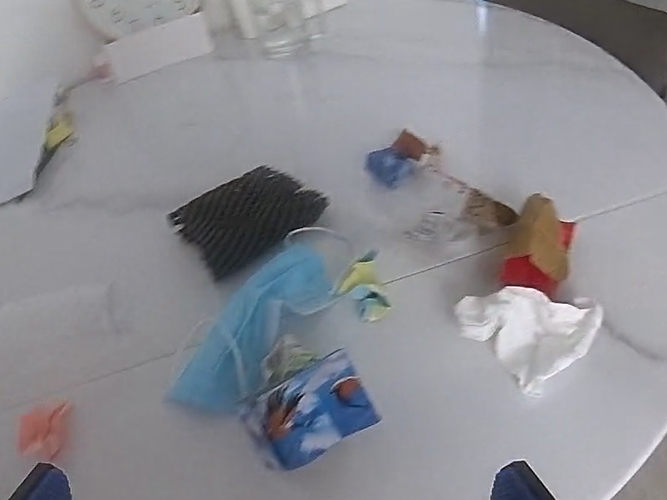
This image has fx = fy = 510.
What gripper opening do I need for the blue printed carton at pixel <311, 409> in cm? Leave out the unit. 5.0
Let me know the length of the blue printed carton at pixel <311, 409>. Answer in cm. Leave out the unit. 7.2
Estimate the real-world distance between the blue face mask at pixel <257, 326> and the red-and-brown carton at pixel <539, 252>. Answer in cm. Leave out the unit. 21.3
